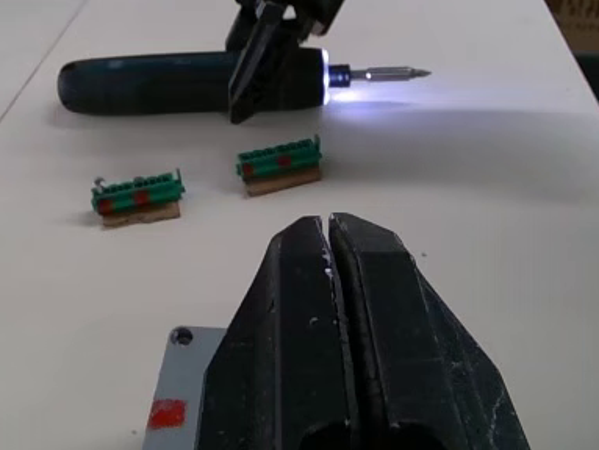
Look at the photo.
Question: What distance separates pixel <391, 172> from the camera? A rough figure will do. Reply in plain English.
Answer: Looks like 351 mm.

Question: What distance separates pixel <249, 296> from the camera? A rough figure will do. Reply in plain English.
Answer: Looks like 75 mm.

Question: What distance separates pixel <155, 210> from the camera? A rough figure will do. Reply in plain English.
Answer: Looks like 328 mm.

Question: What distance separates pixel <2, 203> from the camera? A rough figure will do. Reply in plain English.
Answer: Looks like 337 mm.

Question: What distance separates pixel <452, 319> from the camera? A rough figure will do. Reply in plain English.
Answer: Looks like 72 mm.

